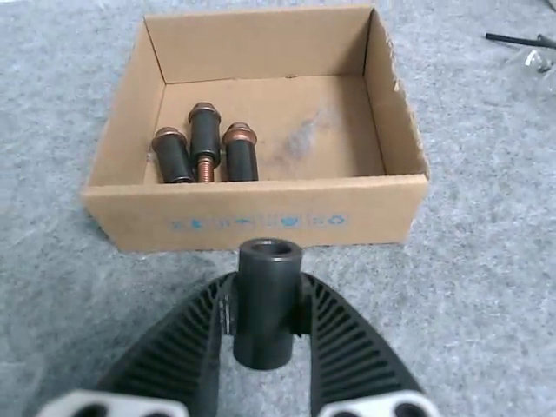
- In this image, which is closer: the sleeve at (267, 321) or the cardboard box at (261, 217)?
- The sleeve is in front.
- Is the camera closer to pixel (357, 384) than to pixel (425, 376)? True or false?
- True
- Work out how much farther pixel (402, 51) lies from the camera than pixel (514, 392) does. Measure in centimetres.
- 14.9 cm behind.
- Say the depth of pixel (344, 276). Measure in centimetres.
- It's 19.6 cm away.
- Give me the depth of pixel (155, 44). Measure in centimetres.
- Roughly 26.5 cm.
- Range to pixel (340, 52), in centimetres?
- Its depth is about 27.7 cm.
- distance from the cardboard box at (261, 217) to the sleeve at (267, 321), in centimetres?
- They're about 7.2 cm apart.
